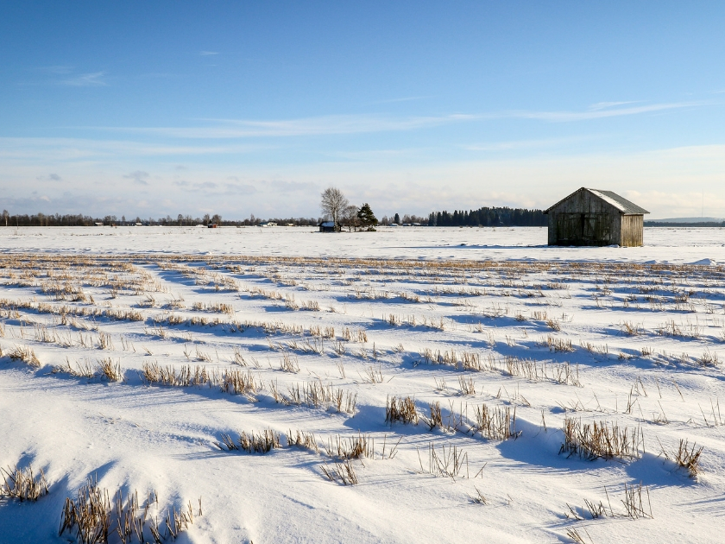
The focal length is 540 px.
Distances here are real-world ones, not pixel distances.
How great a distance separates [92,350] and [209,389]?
3035 mm

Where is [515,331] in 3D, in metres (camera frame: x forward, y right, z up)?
(8.58, 2.51, -0.97)

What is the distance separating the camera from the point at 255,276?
19.4 m

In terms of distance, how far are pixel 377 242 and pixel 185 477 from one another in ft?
178

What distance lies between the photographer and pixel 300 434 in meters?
4.33

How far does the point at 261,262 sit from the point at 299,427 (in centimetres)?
2382

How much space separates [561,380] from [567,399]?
2.36ft

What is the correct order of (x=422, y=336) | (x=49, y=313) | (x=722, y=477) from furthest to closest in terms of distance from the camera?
1. (x=49, y=313)
2. (x=422, y=336)
3. (x=722, y=477)

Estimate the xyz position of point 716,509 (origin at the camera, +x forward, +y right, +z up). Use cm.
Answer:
(301, 210, -141)

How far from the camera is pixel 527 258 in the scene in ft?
95.7

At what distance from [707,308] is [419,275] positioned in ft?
31.8

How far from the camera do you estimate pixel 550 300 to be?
12165 millimetres

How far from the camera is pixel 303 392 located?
545cm

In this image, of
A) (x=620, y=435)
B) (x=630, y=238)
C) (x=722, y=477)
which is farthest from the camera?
(x=630, y=238)

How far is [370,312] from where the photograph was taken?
10.8 meters

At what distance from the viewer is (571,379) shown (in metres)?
5.79

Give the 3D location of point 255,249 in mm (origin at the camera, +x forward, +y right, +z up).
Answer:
(43299, -8381, 1729)

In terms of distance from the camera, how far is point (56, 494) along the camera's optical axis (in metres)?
3.51

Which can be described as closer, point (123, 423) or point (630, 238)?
point (123, 423)

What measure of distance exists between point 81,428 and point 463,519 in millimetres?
3319

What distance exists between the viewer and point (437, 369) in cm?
641

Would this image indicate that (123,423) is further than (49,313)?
No

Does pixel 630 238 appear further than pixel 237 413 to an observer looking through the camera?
Yes
